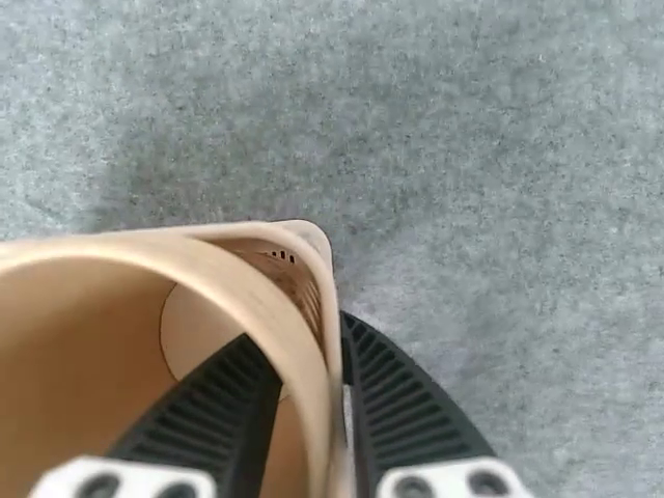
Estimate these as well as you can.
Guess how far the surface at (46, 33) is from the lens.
0.245 m

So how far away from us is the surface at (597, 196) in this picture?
0.243 m

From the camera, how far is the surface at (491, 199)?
0.244 m

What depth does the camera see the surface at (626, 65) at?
0.237 m

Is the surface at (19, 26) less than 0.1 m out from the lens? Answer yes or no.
no

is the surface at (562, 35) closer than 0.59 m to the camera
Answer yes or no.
yes

